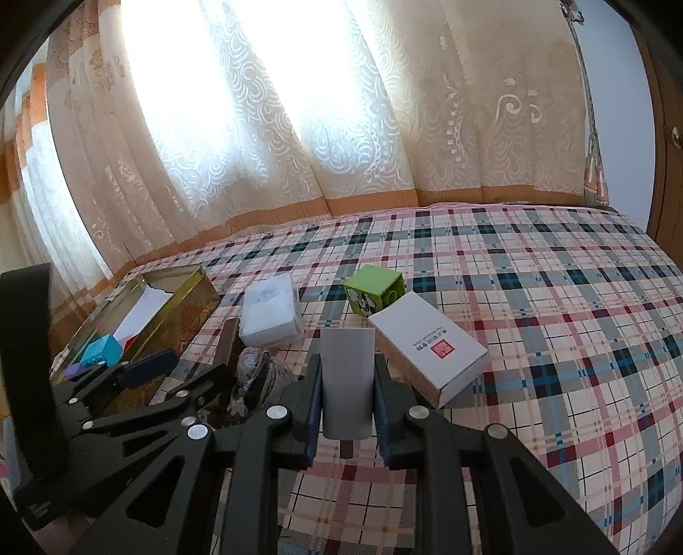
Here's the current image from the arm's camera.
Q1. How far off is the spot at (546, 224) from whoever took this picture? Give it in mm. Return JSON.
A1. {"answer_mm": 266}

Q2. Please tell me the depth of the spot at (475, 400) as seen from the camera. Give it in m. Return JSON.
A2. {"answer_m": 0.138}

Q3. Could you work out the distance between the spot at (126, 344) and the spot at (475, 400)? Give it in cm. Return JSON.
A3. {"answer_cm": 35.3}

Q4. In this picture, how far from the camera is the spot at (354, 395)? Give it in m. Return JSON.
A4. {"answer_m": 0.098}

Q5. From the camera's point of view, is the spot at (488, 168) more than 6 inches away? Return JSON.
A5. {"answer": true}

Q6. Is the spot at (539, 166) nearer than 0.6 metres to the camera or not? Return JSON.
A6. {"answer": true}

